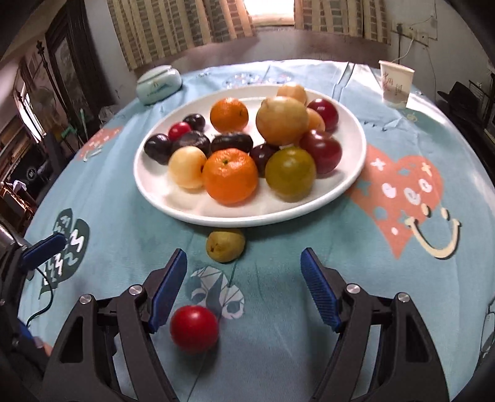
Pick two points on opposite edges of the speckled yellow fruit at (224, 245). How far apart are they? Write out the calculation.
True span ≈ 2.7 cm
Edges: (205, 245), (244, 245)
Apparent span = 244 - 205 = 39 px
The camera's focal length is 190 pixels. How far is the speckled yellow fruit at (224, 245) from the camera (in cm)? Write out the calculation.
Distance from the camera = focal length × true span / apparent span = 190 × 2.7 / 39 = 13.2 cm
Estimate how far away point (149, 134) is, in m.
0.216
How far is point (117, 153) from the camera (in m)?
0.281
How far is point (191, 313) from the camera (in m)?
0.095
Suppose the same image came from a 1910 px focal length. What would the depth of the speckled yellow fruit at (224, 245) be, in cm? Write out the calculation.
Distance from the camera = focal length × true span / apparent span = 1910 × 2.7 / 39 = 132.2 cm
